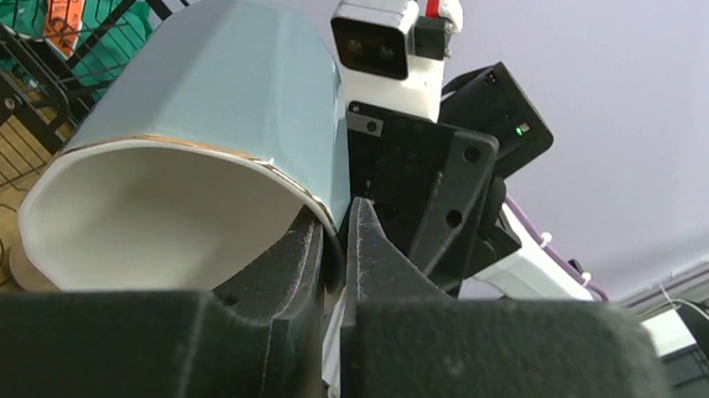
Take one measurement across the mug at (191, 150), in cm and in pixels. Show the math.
Real size ~ 9.9 cm
Edges: (18, 226), (339, 87)
Size in the image = sqrt((339 - 18)**2 + (226 - 87)**2) = 350 px
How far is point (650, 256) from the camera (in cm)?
85.0
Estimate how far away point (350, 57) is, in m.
0.267
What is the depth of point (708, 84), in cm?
72.6
